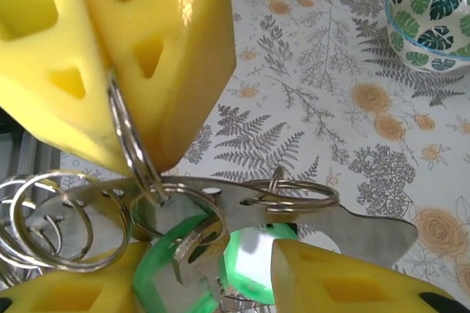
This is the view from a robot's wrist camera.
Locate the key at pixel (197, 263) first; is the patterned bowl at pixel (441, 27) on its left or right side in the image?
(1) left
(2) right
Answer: (2)
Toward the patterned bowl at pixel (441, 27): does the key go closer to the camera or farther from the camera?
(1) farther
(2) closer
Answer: (1)
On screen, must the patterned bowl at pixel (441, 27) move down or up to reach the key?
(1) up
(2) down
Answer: (2)
